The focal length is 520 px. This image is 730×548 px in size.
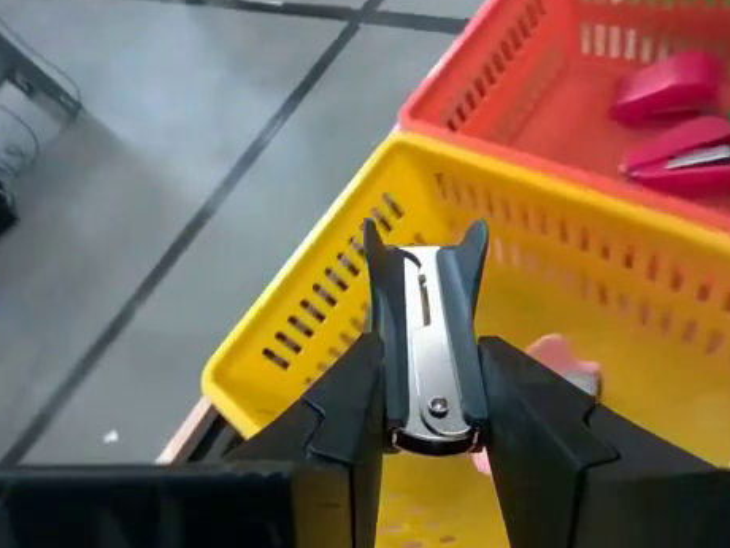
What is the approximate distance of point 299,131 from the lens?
166.8 centimetres

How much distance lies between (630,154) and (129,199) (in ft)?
6.31

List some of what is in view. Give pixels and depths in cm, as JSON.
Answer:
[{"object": "yellow basket", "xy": [627, 370], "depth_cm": 16.6}, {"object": "orange basket", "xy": [518, 84], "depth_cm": 22.1}, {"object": "small silver staple remover", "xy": [426, 353], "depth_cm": 10.5}]

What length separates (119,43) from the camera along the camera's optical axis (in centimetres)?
258.4

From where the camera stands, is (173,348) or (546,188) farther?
(173,348)

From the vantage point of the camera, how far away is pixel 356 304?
7.67 inches

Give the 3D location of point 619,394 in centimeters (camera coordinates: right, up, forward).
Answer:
(8.4, -4.0, 16.4)

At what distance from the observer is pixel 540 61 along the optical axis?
0.23 meters

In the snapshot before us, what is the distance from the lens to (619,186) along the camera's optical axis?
14.2 cm

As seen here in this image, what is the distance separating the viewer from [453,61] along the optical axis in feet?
0.65

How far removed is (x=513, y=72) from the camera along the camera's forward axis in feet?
0.71

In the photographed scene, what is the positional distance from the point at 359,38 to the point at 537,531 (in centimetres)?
192.4

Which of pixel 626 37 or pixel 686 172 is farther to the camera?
pixel 626 37

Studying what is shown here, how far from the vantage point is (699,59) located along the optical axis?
0.619ft

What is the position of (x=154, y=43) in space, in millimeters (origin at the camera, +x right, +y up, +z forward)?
(-978, 1073, 2447)

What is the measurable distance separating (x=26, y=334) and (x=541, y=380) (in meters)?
1.96

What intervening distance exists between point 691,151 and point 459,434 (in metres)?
0.15

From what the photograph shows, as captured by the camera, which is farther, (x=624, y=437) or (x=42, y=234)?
(x=42, y=234)
